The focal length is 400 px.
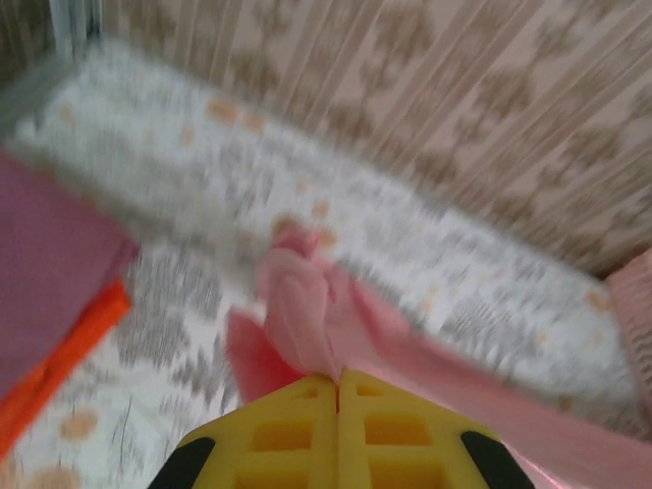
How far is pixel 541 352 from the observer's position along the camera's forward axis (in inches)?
19.75

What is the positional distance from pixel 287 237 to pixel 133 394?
206 mm

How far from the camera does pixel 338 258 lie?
0.445m

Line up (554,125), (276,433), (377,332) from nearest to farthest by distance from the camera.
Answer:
(276,433)
(377,332)
(554,125)

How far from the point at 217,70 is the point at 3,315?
0.397 meters

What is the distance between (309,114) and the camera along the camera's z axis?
54.9cm

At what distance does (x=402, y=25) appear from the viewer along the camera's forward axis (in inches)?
17.19

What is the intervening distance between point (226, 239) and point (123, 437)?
190mm

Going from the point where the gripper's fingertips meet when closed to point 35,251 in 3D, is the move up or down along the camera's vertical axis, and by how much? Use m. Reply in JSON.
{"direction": "up", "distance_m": 0.030}

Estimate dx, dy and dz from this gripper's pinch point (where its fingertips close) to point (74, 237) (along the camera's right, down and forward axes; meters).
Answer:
(-0.173, -0.039, 0.171)

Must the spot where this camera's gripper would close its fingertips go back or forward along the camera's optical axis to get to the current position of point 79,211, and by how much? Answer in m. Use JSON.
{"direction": "forward", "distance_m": 0.178}

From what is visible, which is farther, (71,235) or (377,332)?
(377,332)

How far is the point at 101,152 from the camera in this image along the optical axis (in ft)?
1.278

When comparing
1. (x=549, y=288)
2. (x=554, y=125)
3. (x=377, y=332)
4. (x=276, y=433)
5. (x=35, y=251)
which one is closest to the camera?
(x=276, y=433)

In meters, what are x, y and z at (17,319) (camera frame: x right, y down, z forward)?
(-0.193, 0.046, 0.243)

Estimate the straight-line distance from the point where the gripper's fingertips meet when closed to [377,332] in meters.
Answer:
0.329

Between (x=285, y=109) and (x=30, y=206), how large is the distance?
356 millimetres

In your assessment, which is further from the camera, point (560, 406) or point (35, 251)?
point (560, 406)

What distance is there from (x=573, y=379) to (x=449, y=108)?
14.92 inches

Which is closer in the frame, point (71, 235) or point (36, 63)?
point (71, 235)

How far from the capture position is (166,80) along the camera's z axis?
47.3cm

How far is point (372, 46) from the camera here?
0.460 m

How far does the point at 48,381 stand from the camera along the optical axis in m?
0.269

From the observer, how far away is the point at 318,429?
0.067 metres

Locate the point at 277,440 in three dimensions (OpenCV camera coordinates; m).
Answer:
(-0.010, 0.036, 0.073)

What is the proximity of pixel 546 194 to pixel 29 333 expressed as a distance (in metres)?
0.611

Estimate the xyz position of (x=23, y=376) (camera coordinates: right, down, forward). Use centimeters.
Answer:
(-18.6, 8.0, 23.9)
